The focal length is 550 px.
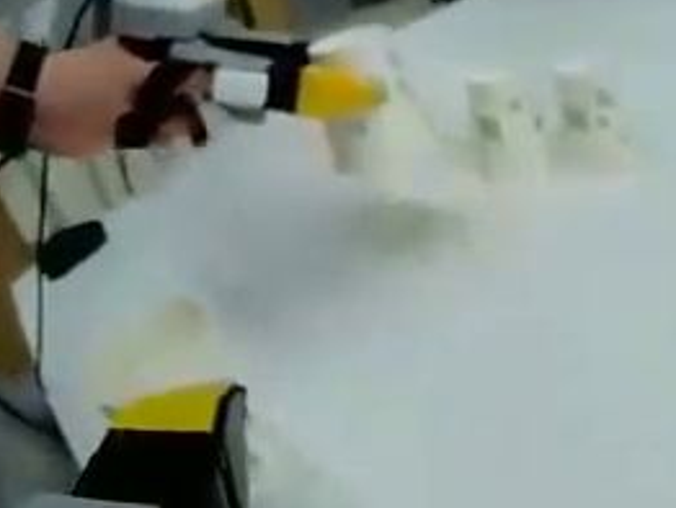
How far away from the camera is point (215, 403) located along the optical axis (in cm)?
11.3

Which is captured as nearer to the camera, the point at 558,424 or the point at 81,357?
the point at 558,424

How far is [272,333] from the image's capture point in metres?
0.39

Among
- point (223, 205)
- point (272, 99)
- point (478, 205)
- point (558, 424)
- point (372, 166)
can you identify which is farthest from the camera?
point (223, 205)

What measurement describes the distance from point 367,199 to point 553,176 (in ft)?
0.55

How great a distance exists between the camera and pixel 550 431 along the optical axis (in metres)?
0.24

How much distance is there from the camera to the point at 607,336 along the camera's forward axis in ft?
0.89

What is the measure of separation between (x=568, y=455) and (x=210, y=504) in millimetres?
197

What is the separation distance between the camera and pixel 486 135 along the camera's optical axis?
0.42 metres

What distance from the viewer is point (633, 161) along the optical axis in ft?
1.28

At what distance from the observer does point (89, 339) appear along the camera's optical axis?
1.537ft

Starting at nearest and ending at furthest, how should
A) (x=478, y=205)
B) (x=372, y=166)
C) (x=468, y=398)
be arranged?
(x=468, y=398) → (x=372, y=166) → (x=478, y=205)

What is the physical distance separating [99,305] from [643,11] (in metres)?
0.84

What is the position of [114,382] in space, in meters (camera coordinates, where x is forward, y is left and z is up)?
(0.241, 0.109, -0.063)

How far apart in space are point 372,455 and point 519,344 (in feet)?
0.34

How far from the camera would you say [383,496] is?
253mm

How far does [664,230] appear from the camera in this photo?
1.034 feet

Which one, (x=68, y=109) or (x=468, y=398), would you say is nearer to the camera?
(x=468, y=398)

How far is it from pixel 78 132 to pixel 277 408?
21.3 cm

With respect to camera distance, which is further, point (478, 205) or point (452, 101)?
point (452, 101)

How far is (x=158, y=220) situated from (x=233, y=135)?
0.21 meters

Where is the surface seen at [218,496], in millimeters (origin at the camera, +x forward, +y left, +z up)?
(90, 24, -43)

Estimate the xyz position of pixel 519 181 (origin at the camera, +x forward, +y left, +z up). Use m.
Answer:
(0.428, -0.149, 0.059)
